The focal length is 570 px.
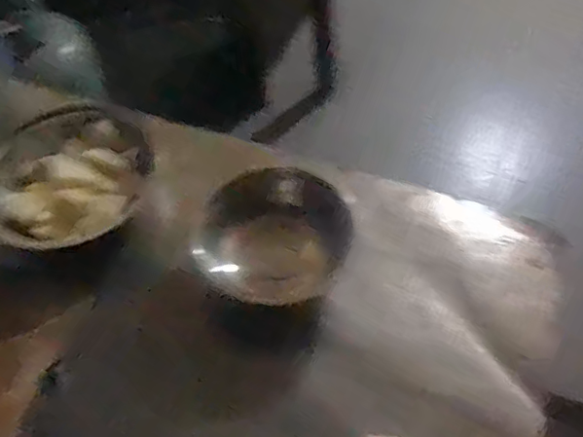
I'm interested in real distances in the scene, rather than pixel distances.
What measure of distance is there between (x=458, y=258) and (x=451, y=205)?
108mm

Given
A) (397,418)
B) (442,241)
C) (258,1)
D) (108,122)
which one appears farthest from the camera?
(258,1)

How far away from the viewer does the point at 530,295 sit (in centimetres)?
76.8

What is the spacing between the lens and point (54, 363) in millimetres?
728

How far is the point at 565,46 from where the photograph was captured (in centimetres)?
185.1

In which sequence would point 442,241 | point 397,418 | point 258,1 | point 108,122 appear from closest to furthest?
1. point 397,418
2. point 442,241
3. point 108,122
4. point 258,1

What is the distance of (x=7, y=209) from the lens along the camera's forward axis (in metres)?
0.820

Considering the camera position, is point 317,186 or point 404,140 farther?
point 404,140

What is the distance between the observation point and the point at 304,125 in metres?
1.903

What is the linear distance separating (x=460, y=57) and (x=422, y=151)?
33.4 cm

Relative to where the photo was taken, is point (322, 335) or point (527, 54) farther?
point (527, 54)

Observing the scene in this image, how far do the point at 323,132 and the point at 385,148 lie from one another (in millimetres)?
242

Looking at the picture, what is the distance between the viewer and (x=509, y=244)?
0.826m

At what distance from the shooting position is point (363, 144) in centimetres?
197.2

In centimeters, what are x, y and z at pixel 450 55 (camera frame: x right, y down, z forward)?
(53.5, -54.8, 192.2)

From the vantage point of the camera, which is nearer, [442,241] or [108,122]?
[442,241]

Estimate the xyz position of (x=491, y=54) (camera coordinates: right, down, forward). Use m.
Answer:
(0.668, -0.548, 1.898)

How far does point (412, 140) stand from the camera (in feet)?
6.571

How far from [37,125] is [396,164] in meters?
1.365

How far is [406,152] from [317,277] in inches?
52.11

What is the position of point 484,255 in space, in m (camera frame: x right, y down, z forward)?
(0.271, 0.052, 0.807)

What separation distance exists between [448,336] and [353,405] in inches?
5.61

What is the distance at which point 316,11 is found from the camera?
1.842 meters
